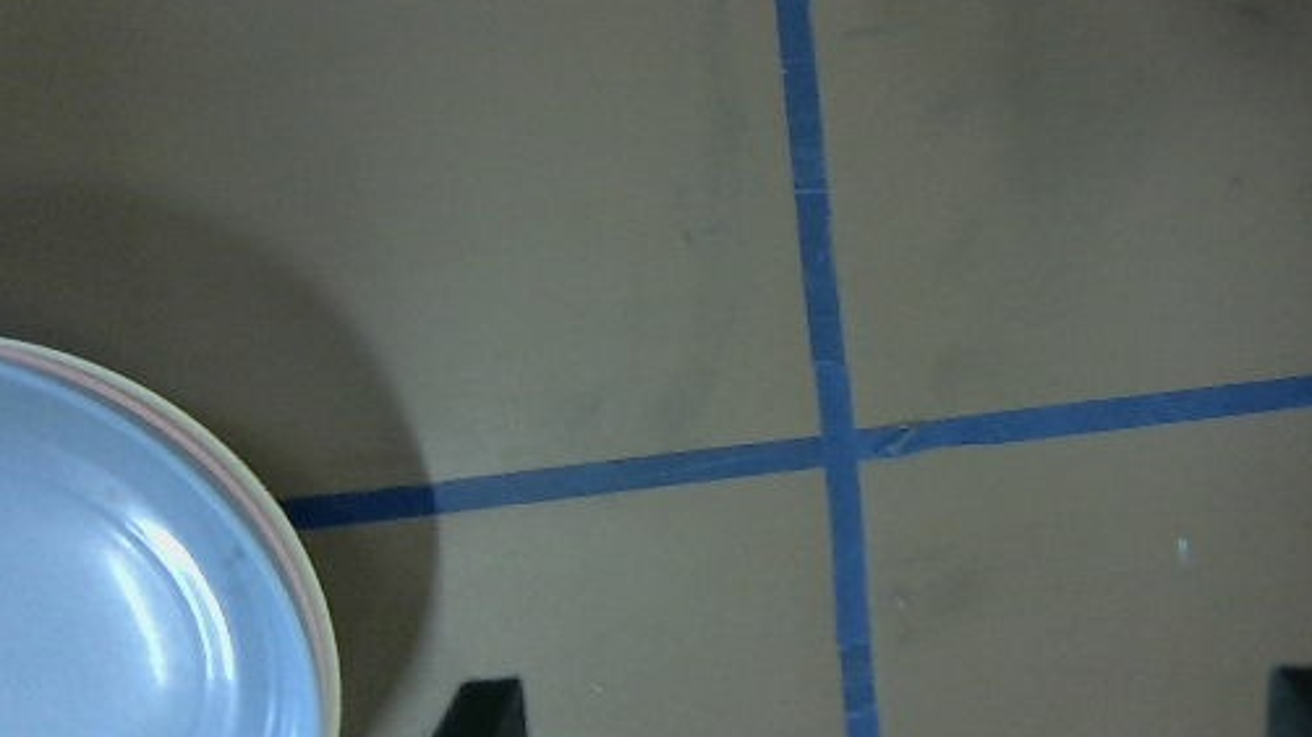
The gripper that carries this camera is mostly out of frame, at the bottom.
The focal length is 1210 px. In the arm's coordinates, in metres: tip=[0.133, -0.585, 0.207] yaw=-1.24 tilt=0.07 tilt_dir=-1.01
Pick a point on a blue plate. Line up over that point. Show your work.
Blue plate: pixel (142, 699)
Spot straight below the gripper: (798, 407)
Error right in the picture: about -0.192 m
Error up in the picture: about -0.080 m
Picture right, in the arm's axes = (cos(yaw), sin(yaw)) = (cos(-1.24), sin(-1.24)) = (0.325, -0.946)
Picture up, in the arm's axes = (-sin(yaw), cos(yaw)) = (0.946, 0.325)
Move = error right * picture right + error up * picture up = -0.192 * (0.325, -0.946) + (-0.080) * (0.946, 0.325) = (-0.138, 0.156) m
Goal = tip + move = (0.133, -0.585) + (-0.138, 0.156) = (-0.005, -0.429) m
Distance to move = sqrt((-0.138)^2 + 0.156^2) = 0.208 m
Lined up before the move (within 0.02 m)? 0.208 >= 0.02, so no
